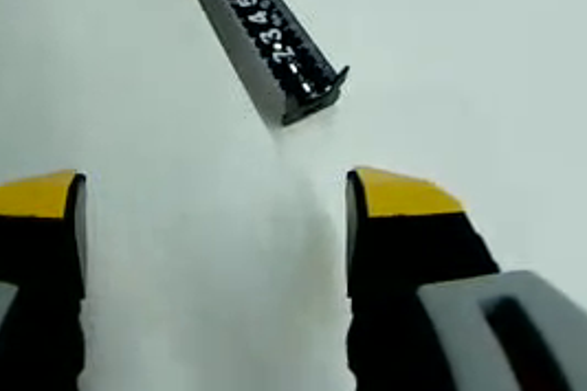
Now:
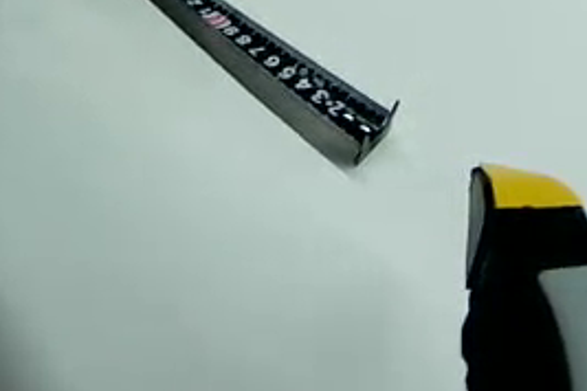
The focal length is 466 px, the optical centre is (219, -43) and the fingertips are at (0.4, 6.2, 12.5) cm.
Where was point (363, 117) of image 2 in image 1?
[306, 75]
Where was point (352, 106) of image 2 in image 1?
[301, 57]
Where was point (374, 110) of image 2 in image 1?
[322, 70]
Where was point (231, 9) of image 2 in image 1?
out of view
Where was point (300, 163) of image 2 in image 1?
[223, 103]
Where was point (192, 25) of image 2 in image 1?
out of view
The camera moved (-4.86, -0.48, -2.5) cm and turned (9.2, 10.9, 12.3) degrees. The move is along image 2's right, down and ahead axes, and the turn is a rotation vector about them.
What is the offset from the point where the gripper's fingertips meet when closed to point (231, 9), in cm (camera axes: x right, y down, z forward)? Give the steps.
In image 1: out of view, so can't triangulate
Depth by eye ≈ 24.8 cm
Right of the camera = (x - centre x) × depth / focal length = (231 - 219) × 24.8 / 466 = 0.6 cm
Down from the camera = (y - centre y) × depth / focal length = (9 - (-43)) × 24.8 / 466 = 2.8 cm
Offset = (right, down, depth) - fingertips = (0.6, 2.8, 24.8) - (0.4, 6.2, 12.5) = (0.2, -3.4, 12.3) cm
Between the fingers? no
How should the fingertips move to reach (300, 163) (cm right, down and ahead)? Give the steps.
In image 1: (223, 103)
Lens distortion: noticeable, but triangulation still works here
Without the rotation = (223, 103) rotated by (-9.2, -10.9, -12.3) degrees = (173, 197)
Disparity in x = 173 - 300 = -127 px
Pixels from centre = 173 - 219 = -46 px
Depth = (focal length × move right - pixels from centre × move ahead) / disparity = (466 × (-4.86) - (-46) × (-2.5)) / (-127) = (-2264.76 - 115) / (-127) = -2379.76 / (-127) = 18.7 cm
Right of the camera ≈ 3.5 cm
Down from the camera ≈ 9.0 cm
Offset = (right, down, depth) - fingertips = (3.5, 9.0, 18.7) - (0.4, 6.2, 12.5) = (3.1, 2.8, 6.2) cm
Between the fingers? no
